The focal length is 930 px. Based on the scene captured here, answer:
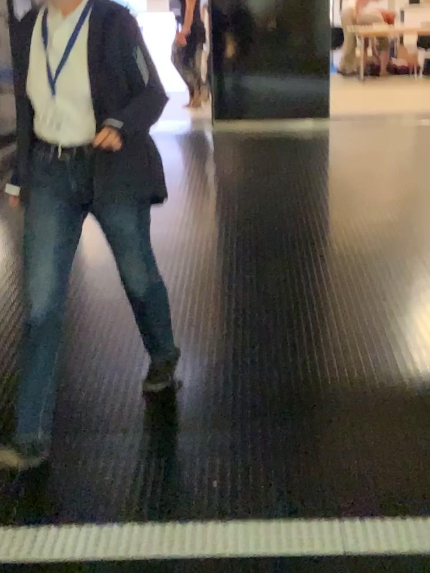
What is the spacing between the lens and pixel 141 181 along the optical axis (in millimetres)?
2979

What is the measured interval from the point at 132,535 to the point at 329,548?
55cm

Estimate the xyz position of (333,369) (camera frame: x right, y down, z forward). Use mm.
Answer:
(470, 329, 3686)

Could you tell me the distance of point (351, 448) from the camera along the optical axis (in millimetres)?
3120

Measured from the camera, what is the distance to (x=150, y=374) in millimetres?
3525

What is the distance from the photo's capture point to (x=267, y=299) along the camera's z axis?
4.36m

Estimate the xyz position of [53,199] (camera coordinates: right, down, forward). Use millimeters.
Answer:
(-531, -289, 3098)

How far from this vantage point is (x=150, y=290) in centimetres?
333

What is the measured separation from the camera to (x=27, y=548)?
8.65 ft

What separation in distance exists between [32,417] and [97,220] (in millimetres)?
687

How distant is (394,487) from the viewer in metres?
2.88

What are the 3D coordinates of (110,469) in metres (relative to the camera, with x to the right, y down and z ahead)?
(-0.34, 0.60, 3.06)

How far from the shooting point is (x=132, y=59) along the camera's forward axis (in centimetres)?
278

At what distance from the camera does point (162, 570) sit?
2.51 metres
